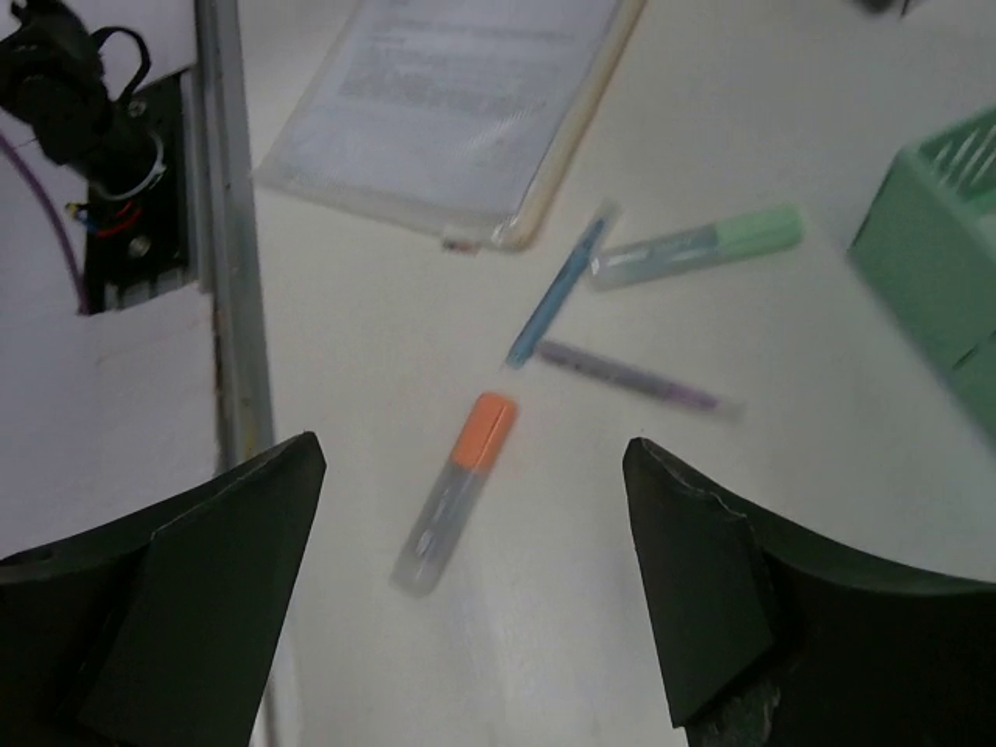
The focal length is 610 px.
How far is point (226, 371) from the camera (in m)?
0.43
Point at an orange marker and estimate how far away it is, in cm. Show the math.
Location: (430, 545)
Opposite edges: (407, 590), (504, 398)
Apparent size = sqrt((504 - 407)^2 + (590 - 398)^2) = 215 px
Real size ≈ 12.1 cm
Distance from the camera = focal length * real size / apparent size = 610 * 12.1 / 215 = 34.3 cm
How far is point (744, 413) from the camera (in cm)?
32.5
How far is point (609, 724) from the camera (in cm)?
29.4
